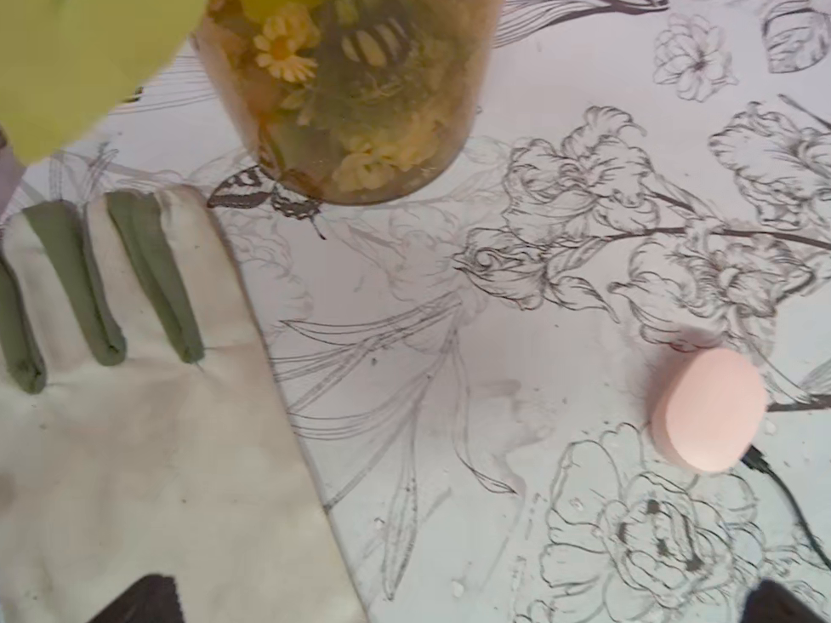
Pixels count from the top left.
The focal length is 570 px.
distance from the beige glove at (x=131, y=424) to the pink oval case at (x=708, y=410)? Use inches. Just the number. 10.5
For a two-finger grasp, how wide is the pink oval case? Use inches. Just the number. 1.9
